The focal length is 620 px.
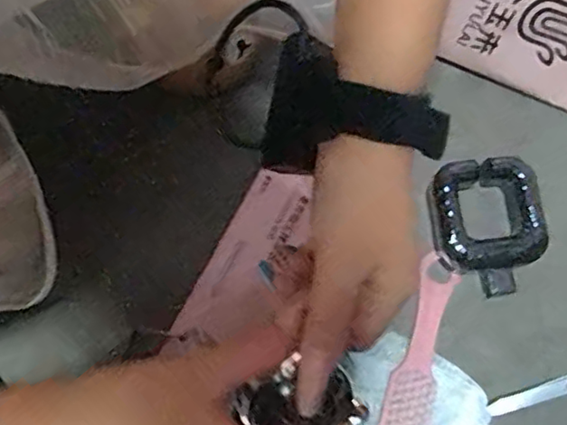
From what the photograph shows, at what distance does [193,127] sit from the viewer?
0.430 meters

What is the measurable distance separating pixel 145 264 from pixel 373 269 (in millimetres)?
213

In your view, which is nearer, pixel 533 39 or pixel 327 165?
pixel 327 165

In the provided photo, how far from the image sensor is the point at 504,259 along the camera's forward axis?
430 mm

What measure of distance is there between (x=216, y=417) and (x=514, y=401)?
261 mm

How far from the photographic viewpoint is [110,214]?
0.432 meters

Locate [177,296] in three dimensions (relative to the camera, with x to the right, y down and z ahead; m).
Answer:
(-0.073, 0.058, 0.435)

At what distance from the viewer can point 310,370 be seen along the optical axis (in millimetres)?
253

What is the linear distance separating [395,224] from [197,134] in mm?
209

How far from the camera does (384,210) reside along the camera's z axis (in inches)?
10.36

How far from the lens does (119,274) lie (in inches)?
16.92

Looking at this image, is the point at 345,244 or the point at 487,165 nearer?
the point at 345,244

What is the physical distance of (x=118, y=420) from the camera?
0.230m

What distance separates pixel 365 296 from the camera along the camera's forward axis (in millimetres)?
272

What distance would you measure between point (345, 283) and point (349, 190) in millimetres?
42

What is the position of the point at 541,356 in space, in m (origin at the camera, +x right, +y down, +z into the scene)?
(0.187, 0.105, 0.436)

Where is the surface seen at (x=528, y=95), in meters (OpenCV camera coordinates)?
(0.191, -0.091, 0.469)

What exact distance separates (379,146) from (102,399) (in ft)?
0.477

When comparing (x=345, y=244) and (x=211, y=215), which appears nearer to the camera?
(x=345, y=244)

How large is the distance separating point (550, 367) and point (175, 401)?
0.306 meters

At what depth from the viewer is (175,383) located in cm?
23.9
